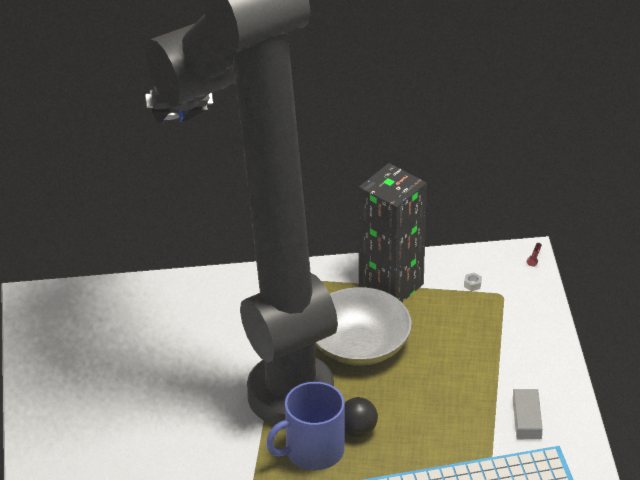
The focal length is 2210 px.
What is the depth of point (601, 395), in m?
4.25
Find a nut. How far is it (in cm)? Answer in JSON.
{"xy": [472, 281], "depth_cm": 343.6}
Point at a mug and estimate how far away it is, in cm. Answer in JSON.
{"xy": [312, 426], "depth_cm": 308.4}
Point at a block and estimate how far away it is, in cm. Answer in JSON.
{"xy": [527, 414], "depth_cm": 319.1}
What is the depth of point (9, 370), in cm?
330.0
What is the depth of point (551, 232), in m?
4.60
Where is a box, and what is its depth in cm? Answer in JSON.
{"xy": [392, 232], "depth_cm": 329.1}
